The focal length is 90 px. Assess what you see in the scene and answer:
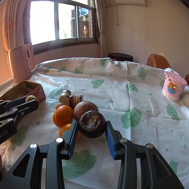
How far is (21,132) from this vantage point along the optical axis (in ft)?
0.462

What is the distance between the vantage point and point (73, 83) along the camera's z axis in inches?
12.96

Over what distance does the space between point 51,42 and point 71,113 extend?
1.488m

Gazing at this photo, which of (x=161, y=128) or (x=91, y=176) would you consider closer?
(x=91, y=176)

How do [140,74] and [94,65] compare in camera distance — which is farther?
[94,65]

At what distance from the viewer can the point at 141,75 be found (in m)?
0.334

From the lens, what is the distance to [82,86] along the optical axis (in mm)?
311

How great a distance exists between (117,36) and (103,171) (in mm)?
2623

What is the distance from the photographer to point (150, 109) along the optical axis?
0.207 meters

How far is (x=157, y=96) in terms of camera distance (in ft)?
0.850

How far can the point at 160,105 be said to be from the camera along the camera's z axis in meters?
0.218

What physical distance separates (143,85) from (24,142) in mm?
412

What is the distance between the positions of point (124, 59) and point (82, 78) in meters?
1.752

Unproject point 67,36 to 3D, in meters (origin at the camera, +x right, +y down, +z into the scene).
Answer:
(-0.502, -1.162, 1.424)

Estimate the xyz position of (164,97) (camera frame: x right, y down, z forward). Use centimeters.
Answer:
(25.8, 0.7, 25.2)

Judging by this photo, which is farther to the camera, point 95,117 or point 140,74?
point 140,74

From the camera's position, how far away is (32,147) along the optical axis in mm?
53

